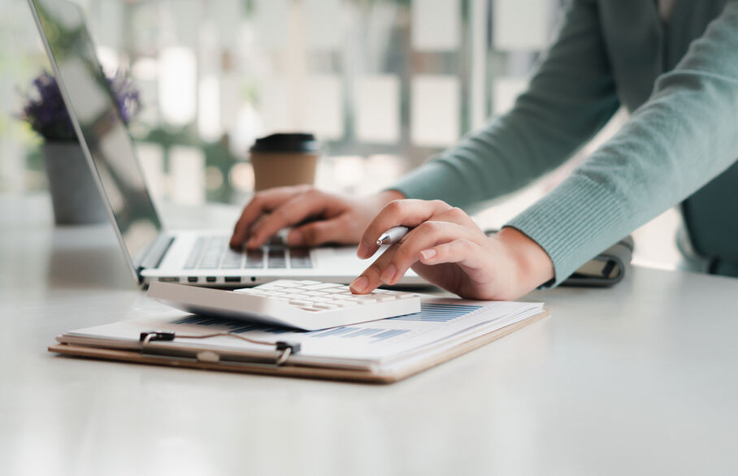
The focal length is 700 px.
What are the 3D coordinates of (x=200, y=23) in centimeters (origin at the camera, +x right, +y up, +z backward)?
(-132, 168, -550)

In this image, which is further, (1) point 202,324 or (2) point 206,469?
(1) point 202,324

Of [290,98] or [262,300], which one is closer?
[262,300]

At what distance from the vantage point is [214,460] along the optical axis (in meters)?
0.33

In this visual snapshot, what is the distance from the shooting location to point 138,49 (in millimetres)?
5625

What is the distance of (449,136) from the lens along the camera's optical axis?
370cm

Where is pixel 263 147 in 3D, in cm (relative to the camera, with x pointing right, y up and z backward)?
(-17, 14, -111)

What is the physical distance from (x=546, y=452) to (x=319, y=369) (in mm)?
152

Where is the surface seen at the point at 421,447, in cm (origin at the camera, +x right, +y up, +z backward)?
(3, -10, -34)

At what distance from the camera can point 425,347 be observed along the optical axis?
0.46 m

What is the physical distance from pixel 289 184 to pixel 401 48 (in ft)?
9.96

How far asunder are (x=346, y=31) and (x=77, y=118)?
12.7ft

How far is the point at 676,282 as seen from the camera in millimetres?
862

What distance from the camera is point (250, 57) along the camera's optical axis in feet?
16.9

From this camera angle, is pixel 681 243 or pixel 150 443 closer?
pixel 150 443

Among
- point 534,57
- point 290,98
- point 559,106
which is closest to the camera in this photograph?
point 559,106

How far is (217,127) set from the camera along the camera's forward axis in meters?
5.36

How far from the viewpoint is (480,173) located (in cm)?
112

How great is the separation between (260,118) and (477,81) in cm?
201

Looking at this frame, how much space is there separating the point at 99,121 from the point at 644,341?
724 millimetres

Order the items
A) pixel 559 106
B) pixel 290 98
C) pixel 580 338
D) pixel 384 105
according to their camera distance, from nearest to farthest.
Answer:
pixel 580 338, pixel 559 106, pixel 384 105, pixel 290 98

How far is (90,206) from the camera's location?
1.35m

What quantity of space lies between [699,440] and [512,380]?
0.12m
